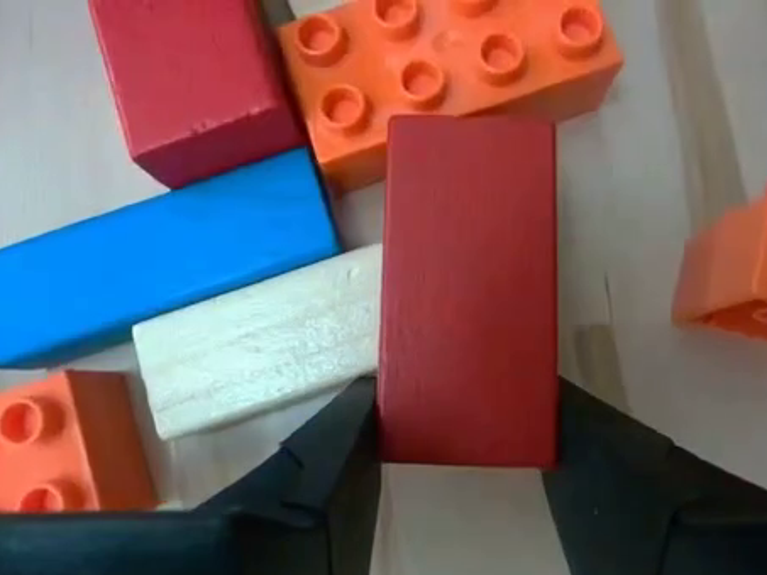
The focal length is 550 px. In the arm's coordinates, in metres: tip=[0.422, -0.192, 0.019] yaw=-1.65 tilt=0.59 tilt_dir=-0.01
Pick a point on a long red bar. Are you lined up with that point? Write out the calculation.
Long red bar: at (469, 269)
Where the gripper would land: (455, 404)
Error right in the image ≈ 0.002 m
Error up in the image ≈ 0.019 m
Image right, in the arm's axes = (cos(yaw), sin(yaw)) = (cos(-1.65), sin(-1.65)) = (-0.079, -0.997)
Image up, in the arm's axes = (-sin(yaw), cos(yaw)) = (0.997, -0.079)
Move = error right · image right + error up · image up = 0.002 · (-0.079, -0.997) + 0.019 · (0.997, -0.079) = (0.019, -0.003) m
Goal = tip + move = (0.422, -0.192) + (0.019, -0.003) = (0.441, -0.195) m
Length of the move = √(0.019² + (-0.003)²) = 0.019 m
Lined up (within 0.02 m)? 0.019 < 0.02, so yes
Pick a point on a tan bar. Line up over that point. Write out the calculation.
Tan bar: at (256, 339)
Where the gripper would land: (455, 404)
Error right in the image ≈ -0.037 m
Error up in the image ≈ 0.012 m
Image right, in the arm's axes = (cos(yaw), sin(yaw)) = (cos(-1.65), sin(-1.65)) = (-0.079, -0.997)
Image up, in the arm's axes = (-sin(yaw), cos(yaw)) = (0.997, -0.079)
Move = error right · image right + error up · image up = -0.037 · (-0.079, -0.997) + 0.012 · (0.997, -0.079) = (0.015, 0.036) m
Goal = tip + move = (0.422, -0.192) + (0.015, 0.036) = (0.437, -0.156) m
Length of the move = √(0.015² + 0.036²) = 0.039 m
Lined up before the move (within 0.02 m)? 0.039 ≥ 0.02, so no
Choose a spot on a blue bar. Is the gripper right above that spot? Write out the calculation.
Blue bar: at (156, 262)
Where the gripper would land: (455, 404)
Error right in the image ≈ -0.057 m
Error up in the image ≈ 0.027 m
Image right, in the arm's axes = (cos(yaw), sin(yaw)) = (cos(-1.65), sin(-1.65)) = (-0.079, -0.997)
Image up, in the arm's axes = (-sin(yaw), cos(yaw)) = (0.997, -0.079)
Move = error right · image right + error up · image up = -0.057 · (-0.079, -0.997) + 0.027 · (0.997, -0.079) = (0.031, 0.055) m
Goal = tip + move = (0.422, -0.192) + (0.031, 0.055) = (0.453, -0.137) m
Length of the move = √(0.031² + 0.055²) = 0.063 m
Lined up (within 0.02 m)? 0.063 ≥ 0.02, so no
